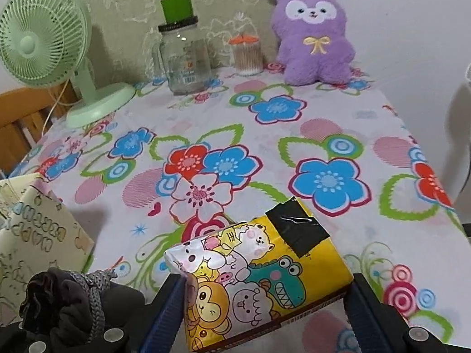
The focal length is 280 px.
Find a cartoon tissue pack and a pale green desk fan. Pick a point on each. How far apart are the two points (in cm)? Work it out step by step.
Cartoon tissue pack: pixel (261, 273), depth: about 11.3 cm
Pale green desk fan: pixel (52, 52), depth: about 31.4 cm
Difference across the image: about 45.9 cm
Depth difference = 31.4 - 11.3 = 20.1 cm
Total distance = sqrt(difference across the image^2 + depth difference^2) = sqrt(45.9^2 + 20.1^2) = 50.1 cm
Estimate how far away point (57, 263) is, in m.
0.186
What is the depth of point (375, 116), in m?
0.360
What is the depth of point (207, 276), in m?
0.115
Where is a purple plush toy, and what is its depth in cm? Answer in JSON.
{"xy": [309, 21], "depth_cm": 39.8}
